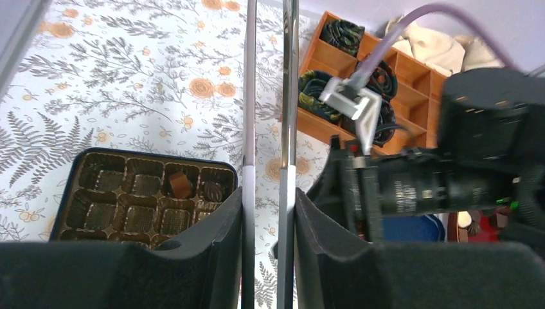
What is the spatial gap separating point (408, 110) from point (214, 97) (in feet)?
1.287

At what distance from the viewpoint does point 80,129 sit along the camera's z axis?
1.199 ft

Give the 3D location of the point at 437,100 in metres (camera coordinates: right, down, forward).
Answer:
(0.336, -0.118, 0.564)

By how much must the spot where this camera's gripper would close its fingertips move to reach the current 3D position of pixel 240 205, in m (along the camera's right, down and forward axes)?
(-0.012, 0.001, -0.033)

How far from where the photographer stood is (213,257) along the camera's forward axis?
0.227 ft

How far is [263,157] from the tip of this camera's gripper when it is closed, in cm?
28.3

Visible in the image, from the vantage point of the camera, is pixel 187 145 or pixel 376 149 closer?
pixel 187 145

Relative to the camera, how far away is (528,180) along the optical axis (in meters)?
0.185

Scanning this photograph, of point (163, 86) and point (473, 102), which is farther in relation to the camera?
point (163, 86)

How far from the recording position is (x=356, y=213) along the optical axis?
216 mm

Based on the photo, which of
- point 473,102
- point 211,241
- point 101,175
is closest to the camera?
point 211,241

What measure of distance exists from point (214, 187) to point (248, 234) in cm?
25.6

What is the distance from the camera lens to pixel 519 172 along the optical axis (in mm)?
191

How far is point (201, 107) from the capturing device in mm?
432

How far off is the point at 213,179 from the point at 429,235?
1.234 ft

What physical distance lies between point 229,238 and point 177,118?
0.358 metres

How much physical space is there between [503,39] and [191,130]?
79.8cm

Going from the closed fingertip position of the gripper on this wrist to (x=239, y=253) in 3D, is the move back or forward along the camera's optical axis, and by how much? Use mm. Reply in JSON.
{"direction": "back", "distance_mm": 35}

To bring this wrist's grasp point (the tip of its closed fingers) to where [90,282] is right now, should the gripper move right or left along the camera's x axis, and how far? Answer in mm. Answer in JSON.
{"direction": "left", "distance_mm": 19}

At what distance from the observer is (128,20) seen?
0.454 m

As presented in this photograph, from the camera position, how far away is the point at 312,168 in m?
0.450

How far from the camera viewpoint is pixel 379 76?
0.483 meters

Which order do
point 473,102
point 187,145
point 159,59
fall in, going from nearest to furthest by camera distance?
point 473,102, point 187,145, point 159,59

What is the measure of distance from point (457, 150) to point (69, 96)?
1.510 feet

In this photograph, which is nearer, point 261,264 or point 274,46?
point 261,264

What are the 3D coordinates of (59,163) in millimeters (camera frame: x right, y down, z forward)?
(-269, 7, 343)

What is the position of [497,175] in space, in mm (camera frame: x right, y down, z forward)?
(174, 14, 213)
